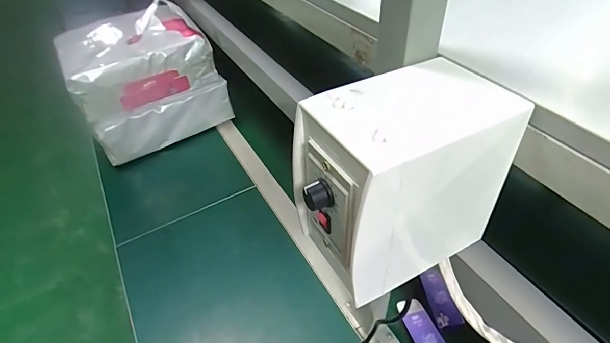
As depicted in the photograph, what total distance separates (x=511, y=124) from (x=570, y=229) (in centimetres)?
46.2

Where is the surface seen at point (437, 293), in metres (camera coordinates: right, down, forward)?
(0.249, 0.230, 0.733)

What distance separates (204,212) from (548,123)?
2.901 ft

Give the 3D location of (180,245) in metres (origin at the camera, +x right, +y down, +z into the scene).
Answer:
(-0.319, 0.191, 1.003)

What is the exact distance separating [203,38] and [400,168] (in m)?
1.34

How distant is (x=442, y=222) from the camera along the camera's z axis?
32.6cm

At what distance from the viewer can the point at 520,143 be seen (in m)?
0.31

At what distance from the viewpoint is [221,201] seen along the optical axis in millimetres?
1046

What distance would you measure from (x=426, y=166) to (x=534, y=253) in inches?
20.70

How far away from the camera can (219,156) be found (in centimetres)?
142.4

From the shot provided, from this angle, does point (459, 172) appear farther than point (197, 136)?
No

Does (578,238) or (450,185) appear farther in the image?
(578,238)

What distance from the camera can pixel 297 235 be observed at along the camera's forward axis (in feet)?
2.85

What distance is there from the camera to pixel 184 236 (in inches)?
40.09

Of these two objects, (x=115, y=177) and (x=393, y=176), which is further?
(x=115, y=177)

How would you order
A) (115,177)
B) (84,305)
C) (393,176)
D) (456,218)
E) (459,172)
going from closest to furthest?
1. (393,176)
2. (459,172)
3. (456,218)
4. (115,177)
5. (84,305)

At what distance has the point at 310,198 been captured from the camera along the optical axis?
30.5cm

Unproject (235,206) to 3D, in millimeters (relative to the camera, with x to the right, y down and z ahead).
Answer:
(-185, 94, 1045)

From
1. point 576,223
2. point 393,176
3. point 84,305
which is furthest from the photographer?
point 84,305

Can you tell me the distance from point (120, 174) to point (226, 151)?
14.25 inches

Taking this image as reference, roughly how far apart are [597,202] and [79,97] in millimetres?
1260

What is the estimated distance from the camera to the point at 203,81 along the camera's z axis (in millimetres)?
1366

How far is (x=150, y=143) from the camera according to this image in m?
1.29
